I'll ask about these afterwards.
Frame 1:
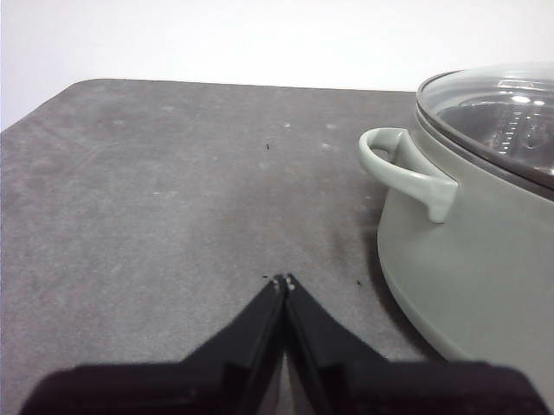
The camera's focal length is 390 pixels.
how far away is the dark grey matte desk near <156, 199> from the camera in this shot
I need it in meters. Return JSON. {"answer_m": 0.393}
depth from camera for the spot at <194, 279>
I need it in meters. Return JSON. {"answer_m": 0.301}
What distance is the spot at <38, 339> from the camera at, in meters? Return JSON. {"answer_m": 0.251}
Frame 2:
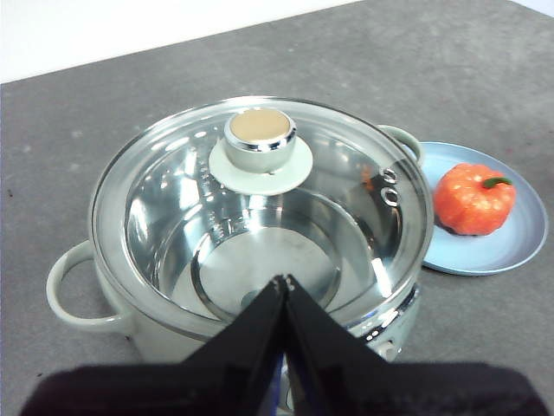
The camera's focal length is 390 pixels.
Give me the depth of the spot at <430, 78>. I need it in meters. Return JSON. {"answer_m": 0.657}
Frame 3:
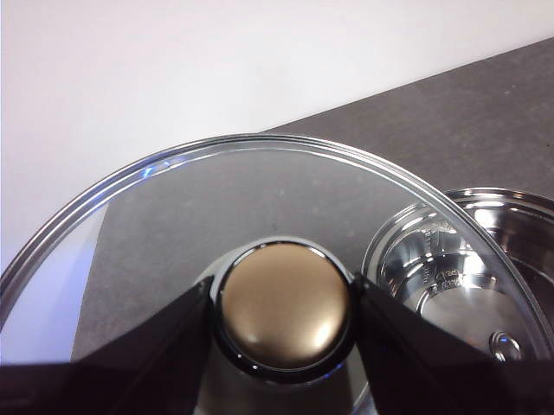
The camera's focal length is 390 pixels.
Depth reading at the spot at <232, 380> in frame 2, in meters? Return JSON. {"answer_m": 0.061}
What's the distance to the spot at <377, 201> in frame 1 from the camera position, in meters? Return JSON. {"answer_m": 0.408}
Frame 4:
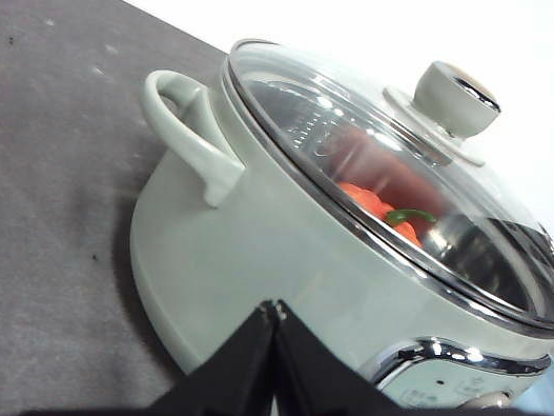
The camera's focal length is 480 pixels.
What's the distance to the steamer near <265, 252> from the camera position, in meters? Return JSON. {"answer_m": 0.198}
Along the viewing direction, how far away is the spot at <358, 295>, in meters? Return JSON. {"answer_m": 0.185}
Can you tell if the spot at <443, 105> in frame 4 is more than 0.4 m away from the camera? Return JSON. {"answer": false}
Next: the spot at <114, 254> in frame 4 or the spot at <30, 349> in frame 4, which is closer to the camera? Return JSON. {"answer": "spot at <30, 349> in frame 4"}
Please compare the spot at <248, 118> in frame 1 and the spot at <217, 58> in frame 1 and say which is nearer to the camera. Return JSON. {"answer": "spot at <248, 118> in frame 1"}
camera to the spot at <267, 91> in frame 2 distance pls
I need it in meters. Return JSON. {"answer_m": 0.627}
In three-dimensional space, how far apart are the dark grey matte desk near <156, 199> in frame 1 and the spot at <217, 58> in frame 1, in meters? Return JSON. {"answer_m": 0.414}
